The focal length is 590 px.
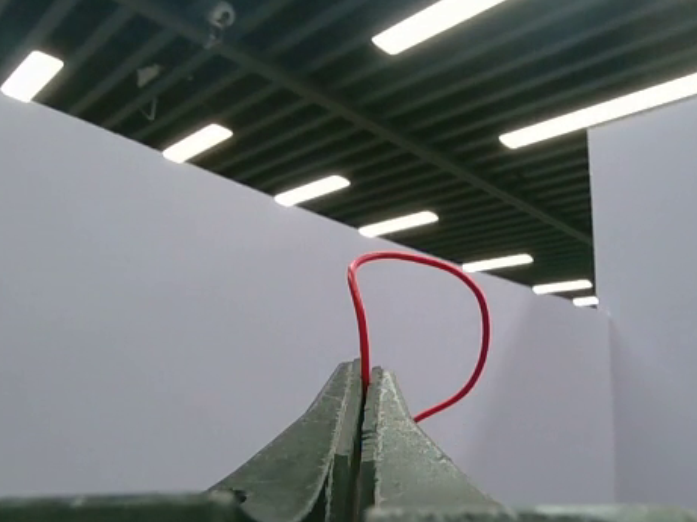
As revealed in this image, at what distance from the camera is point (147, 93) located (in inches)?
102.63

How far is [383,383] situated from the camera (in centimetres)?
12.3

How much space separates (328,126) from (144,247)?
7.823 ft

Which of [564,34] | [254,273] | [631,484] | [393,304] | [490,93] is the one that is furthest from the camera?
[490,93]

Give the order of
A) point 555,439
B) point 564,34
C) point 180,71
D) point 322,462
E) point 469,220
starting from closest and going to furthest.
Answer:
1. point 322,462
2. point 555,439
3. point 564,34
4. point 180,71
5. point 469,220

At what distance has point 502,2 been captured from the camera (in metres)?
1.770

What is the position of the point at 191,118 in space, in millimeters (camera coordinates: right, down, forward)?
(-714, -649, 2781)

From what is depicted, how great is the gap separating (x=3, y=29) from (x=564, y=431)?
261.9 cm

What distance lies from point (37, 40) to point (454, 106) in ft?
5.461

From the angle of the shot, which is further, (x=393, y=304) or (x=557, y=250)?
(x=557, y=250)

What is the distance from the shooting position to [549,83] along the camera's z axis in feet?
6.994

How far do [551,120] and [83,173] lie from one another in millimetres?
2188

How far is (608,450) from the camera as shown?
712mm

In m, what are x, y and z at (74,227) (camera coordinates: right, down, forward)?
(-0.152, -0.018, 0.341)

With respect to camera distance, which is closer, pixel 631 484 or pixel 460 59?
pixel 631 484

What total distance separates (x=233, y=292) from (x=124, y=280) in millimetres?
70

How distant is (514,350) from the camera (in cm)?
61.7

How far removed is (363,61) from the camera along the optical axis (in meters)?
2.215

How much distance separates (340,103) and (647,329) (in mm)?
1889

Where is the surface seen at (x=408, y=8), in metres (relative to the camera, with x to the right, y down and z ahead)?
(0.198, -0.819, 1.918)

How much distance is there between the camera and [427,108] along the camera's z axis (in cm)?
243.2

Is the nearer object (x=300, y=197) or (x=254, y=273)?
(x=254, y=273)

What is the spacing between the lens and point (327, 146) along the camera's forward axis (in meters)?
2.808
